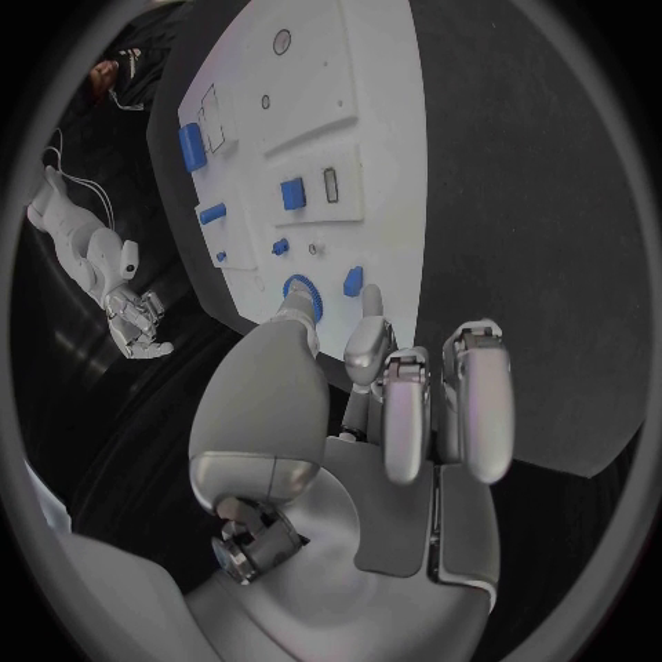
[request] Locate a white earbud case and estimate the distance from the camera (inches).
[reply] White earbud case not visible.
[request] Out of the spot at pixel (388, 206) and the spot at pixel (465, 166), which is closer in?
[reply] spot at pixel (465, 166)
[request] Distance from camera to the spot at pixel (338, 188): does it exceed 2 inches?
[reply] Yes.
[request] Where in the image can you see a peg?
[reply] (353, 280)
